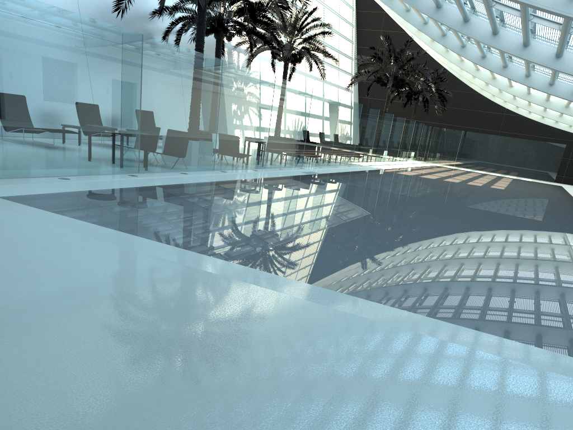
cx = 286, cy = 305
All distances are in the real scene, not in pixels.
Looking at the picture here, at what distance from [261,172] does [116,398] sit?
41.3 ft

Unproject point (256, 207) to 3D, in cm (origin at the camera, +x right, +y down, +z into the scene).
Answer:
(-55, -176, 872)

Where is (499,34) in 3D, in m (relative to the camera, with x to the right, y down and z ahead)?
(6.30, -8.00, 14.39)

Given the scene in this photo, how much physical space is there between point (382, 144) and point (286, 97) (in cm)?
1228

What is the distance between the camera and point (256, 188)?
1109 cm

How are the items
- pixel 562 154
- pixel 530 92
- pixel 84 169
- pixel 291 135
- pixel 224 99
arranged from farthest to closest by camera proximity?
pixel 562 154, pixel 530 92, pixel 291 135, pixel 224 99, pixel 84 169

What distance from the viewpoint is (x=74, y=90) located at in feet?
27.7

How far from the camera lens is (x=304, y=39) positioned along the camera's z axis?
2272 centimetres

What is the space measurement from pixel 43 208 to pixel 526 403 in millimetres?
6072

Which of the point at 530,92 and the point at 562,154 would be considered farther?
the point at 562,154

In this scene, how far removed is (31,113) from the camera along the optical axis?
7858 mm

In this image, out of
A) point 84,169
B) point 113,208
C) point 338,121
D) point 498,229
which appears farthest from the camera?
point 338,121

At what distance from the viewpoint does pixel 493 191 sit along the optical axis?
19972 mm

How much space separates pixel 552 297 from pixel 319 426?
4.43 metres

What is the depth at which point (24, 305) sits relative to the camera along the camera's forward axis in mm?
3412

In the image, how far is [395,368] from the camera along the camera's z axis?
10.8 feet

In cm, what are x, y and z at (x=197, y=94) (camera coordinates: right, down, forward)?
(-209, -493, 1141)

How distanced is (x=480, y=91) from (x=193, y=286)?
38675 mm

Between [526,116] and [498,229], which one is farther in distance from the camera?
[526,116]

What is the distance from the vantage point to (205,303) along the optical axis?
393 centimetres

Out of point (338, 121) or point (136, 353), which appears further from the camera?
point (338, 121)

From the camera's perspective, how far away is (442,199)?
1436cm

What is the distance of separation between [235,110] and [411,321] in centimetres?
1049
